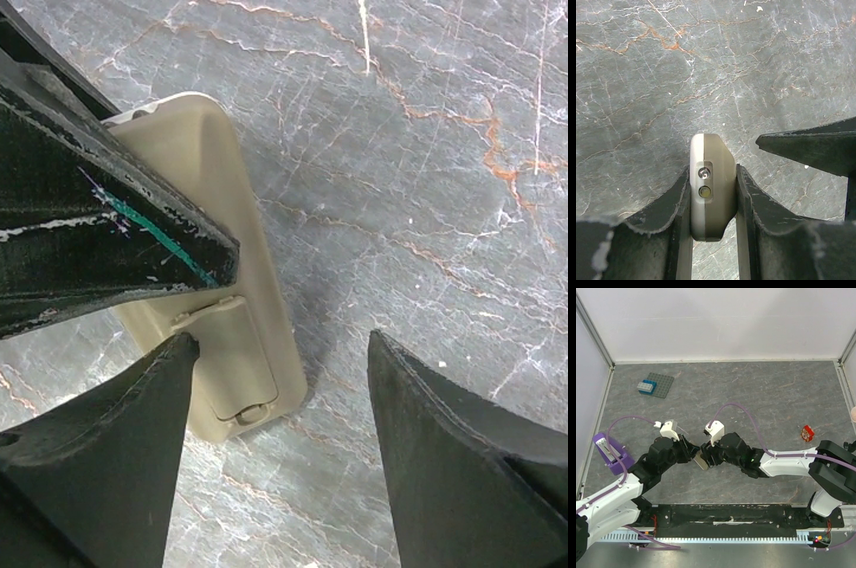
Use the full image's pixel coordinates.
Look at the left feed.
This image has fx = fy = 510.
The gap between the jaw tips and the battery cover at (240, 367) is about 2.5 centimetres.
